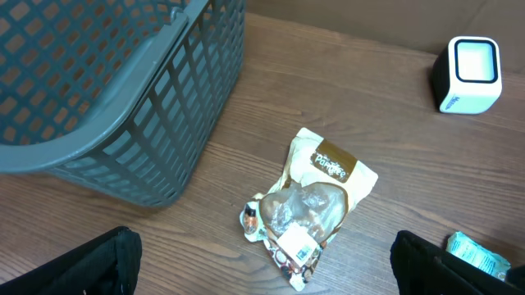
Q: I'd like the distance from the camera to the packet seen at x=292, y=217.
A: The camera is 0.387 meters from the packet seen at x=292, y=217.
Q: Does the end effector need a leftward or rightward shift to align with the packet seen at x=292, y=217?
A: I'm going with right.
